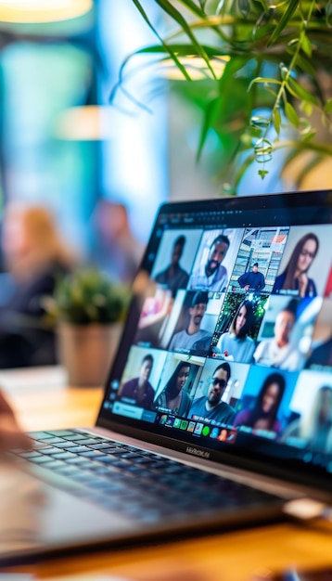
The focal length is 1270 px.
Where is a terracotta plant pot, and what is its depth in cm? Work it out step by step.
Pixel: (87, 352)
Edges: (75, 385), (97, 324)
Apparent span = √((97 - 75)² + (385 - 324)²) = 65 px
Real span ≈ 10.2 cm
Distance = focal length × real span / apparent span = 1270 × 10.2 / 65 = 199.3 cm
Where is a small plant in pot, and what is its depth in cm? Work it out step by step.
Pixel: (87, 324)
Edges: (85, 385), (88, 268)
Apparent span = √((88 - 85)² + (385 - 268)²) = 117 px
Real span ≈ 18.3 cm
Distance = focal length × real span / apparent span = 1270 × 18.3 / 117 = 198.6 cm
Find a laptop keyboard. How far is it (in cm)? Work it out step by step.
Pixel: (136, 478)
Edges: (16, 450), (279, 504)
Apparent span = √((279 - 16)² + (504 - 450)²) = 268 px
Real span ≈ 23.9 cm
Distance = focal length × real span / apparent span = 1270 × 23.9 / 268 = 113.3 cm
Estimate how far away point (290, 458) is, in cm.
112.3
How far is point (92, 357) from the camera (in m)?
1.983
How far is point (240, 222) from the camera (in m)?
1.272
